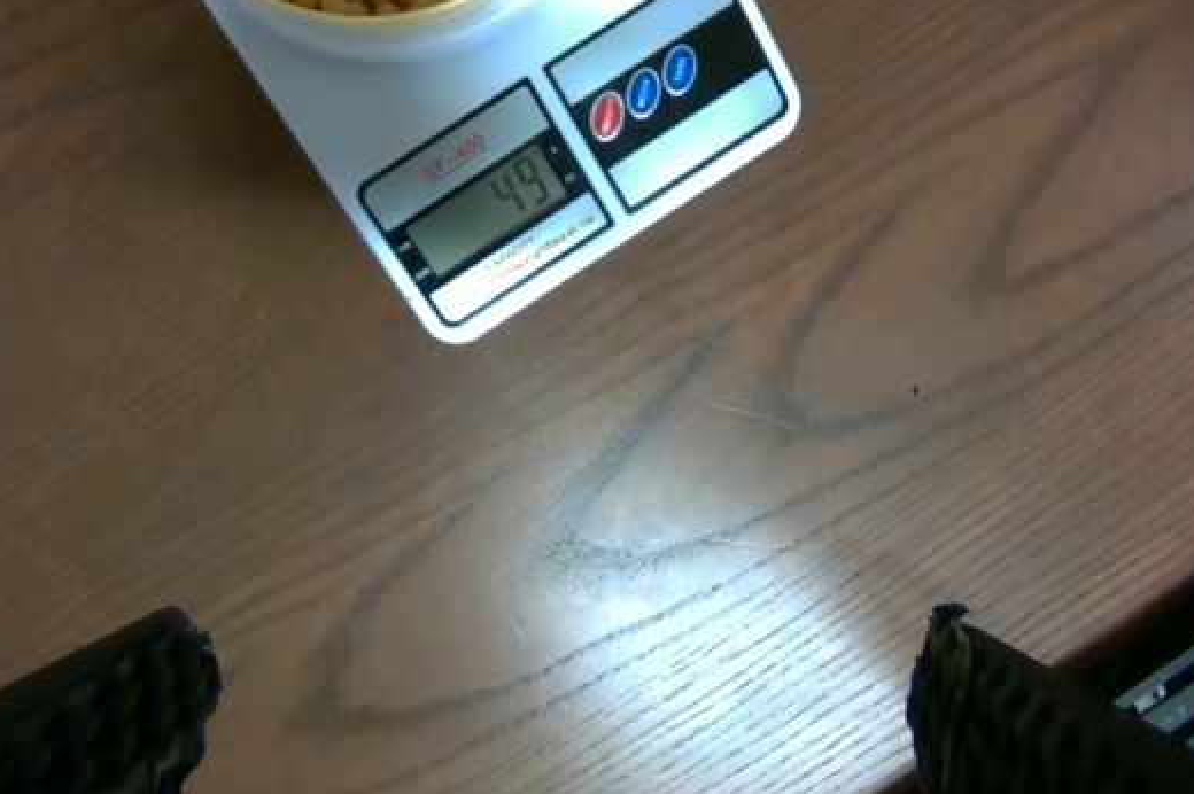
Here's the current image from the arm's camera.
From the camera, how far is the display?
24.8cm
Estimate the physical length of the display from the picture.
5.0cm
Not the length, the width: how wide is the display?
2.0cm
